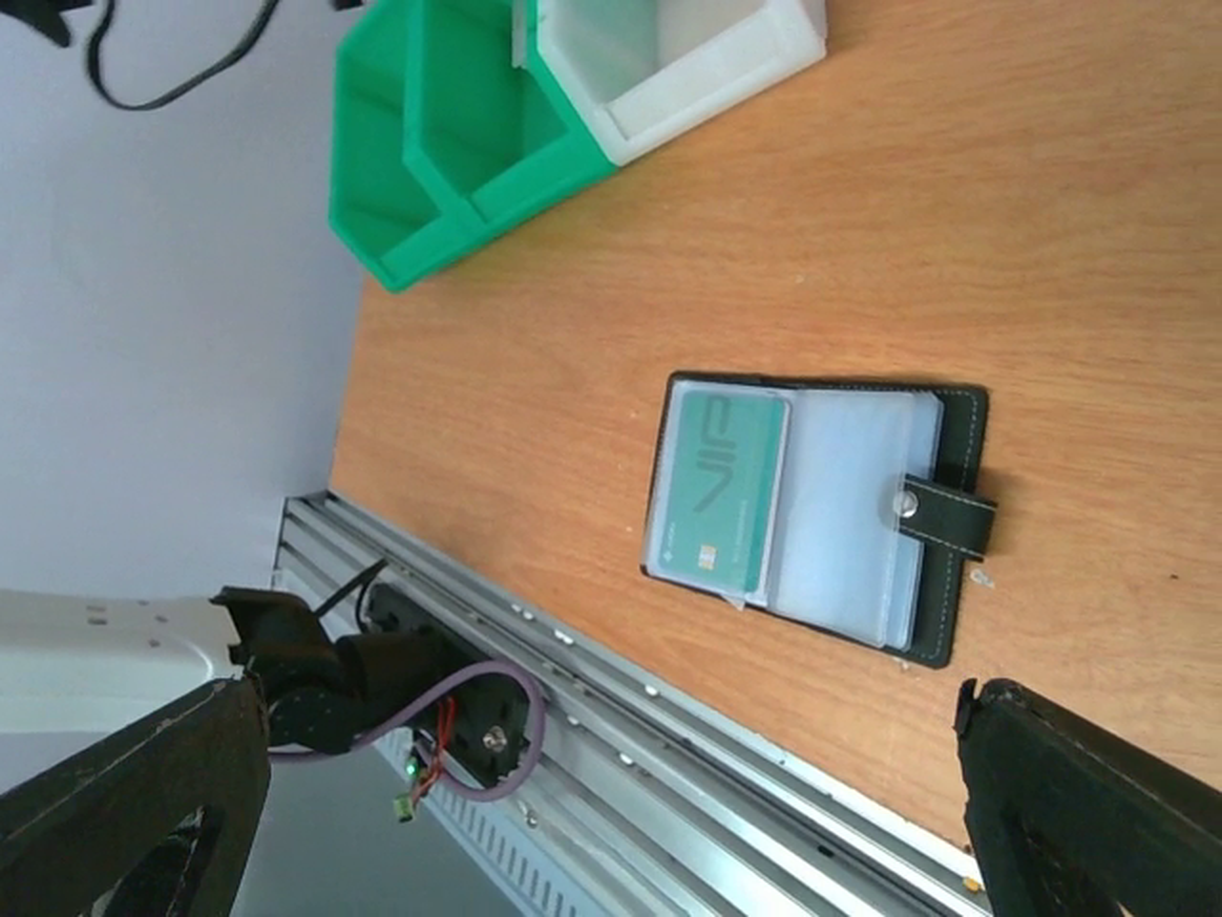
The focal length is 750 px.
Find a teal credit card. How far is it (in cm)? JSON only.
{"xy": [718, 507], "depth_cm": 34.3}
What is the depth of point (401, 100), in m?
0.56
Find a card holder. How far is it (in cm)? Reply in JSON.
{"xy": [940, 511], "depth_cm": 26.1}
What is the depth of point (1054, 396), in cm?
25.5
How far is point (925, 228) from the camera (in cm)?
29.4
